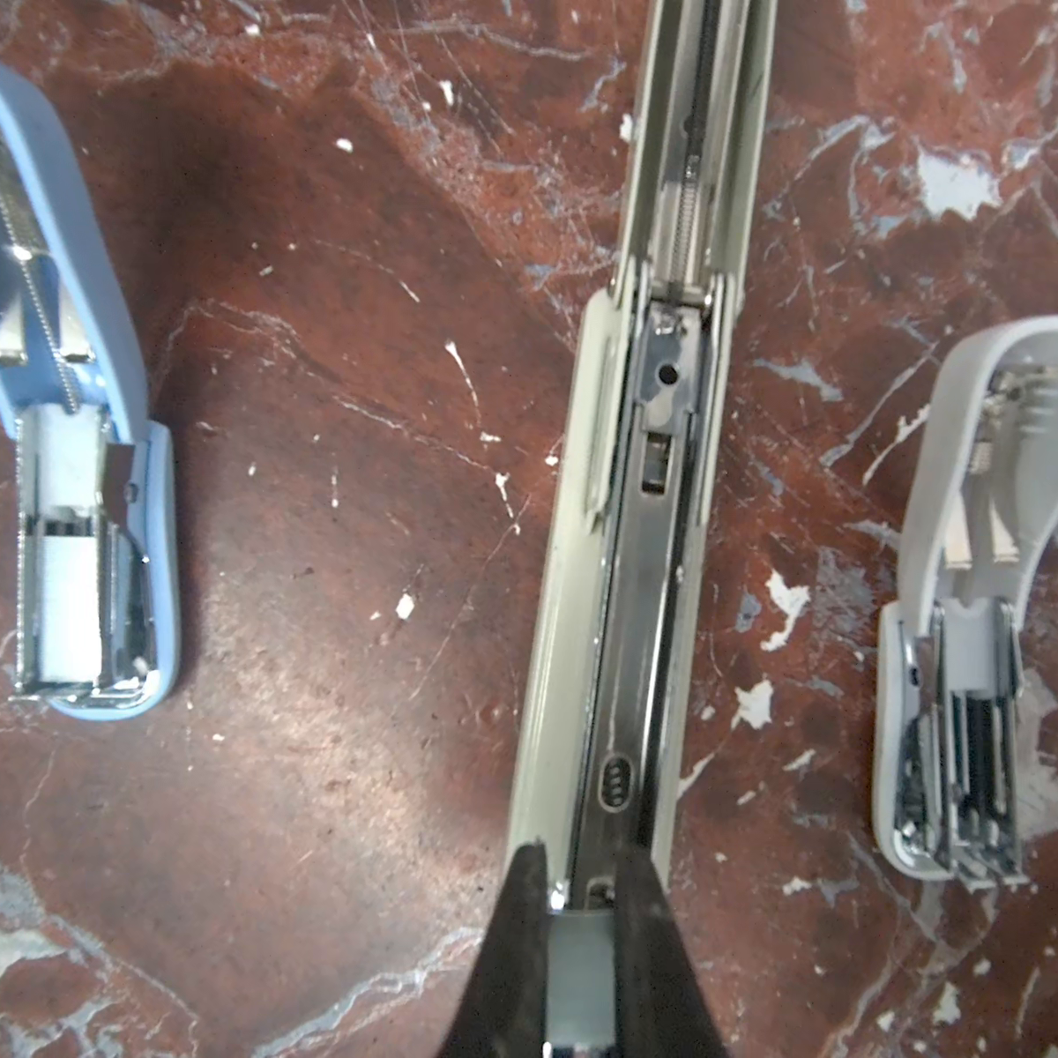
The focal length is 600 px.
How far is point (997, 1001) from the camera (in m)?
0.142
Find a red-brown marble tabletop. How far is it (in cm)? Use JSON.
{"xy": [316, 459], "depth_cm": 13.3}
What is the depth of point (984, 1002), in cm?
14.2
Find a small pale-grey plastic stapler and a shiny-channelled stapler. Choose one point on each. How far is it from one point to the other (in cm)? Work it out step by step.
Small pale-grey plastic stapler: at (977, 596), depth ≈ 12.5 cm
Shiny-channelled stapler: at (629, 596), depth ≈ 11.0 cm
Gap across the image ≈ 7.4 cm
Depth gap = 12.5 − 11.0 = 1.5 cm
Total distance = √(gap across the image² + depth gap²) = √(7.4² + 1.5²) = 7.6 cm
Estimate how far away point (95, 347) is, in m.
0.107
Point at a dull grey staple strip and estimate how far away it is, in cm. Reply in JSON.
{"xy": [578, 962], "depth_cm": 7.7}
